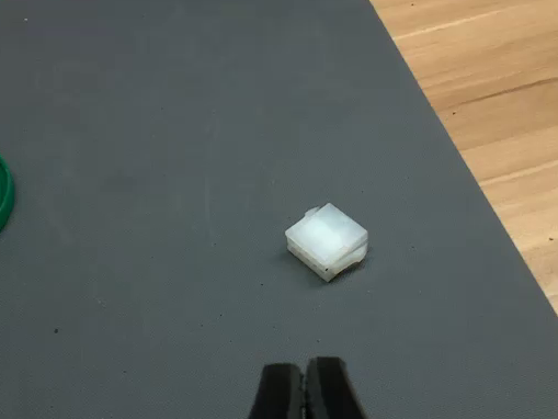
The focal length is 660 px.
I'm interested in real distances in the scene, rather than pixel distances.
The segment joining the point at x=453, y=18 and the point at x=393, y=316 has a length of 7 inches.
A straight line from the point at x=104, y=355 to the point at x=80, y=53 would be 8 inches long.
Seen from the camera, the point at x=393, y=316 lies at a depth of 10 inches.
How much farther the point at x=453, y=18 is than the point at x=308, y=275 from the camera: 4 inches.
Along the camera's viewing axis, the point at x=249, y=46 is 14 inches out.
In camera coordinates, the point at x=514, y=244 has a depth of 11 inches.
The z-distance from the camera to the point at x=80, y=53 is 15 inches.
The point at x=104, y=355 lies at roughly 10 inches from the camera.
